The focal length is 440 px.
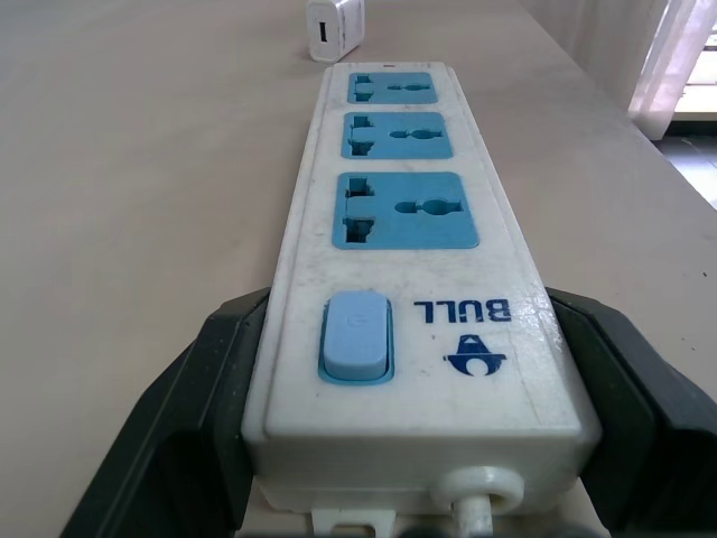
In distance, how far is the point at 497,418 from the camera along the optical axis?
2.65 inches

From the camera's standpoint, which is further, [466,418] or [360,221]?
[360,221]

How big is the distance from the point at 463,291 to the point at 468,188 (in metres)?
0.040

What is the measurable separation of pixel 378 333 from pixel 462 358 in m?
0.015

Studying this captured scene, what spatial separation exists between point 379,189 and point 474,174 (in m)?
0.027

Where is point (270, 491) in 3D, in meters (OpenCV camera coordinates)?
(-0.015, 0.038, 0.074)

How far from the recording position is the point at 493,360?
74mm

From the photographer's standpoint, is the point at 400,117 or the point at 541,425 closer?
the point at 541,425

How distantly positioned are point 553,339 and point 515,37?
0.316m

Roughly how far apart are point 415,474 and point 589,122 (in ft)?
0.711

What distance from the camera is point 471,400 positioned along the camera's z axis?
70 mm

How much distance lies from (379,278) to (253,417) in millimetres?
36

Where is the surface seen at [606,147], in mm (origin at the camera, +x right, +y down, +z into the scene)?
(116, -58, 205)

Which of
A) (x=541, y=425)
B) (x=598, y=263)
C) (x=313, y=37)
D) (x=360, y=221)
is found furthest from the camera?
(x=313, y=37)

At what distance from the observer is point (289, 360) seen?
0.074 m

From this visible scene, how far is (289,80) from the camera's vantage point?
268mm

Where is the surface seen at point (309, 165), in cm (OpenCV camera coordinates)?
(-1.4, -3.1, 12.9)

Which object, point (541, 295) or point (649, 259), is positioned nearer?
point (541, 295)

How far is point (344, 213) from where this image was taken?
4.25 inches

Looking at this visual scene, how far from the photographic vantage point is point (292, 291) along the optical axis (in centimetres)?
8.7

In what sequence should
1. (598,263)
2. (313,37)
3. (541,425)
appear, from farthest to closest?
(313,37) → (598,263) → (541,425)

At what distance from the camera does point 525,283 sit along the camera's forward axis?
8.7 centimetres

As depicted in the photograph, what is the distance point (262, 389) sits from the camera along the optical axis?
7.1cm
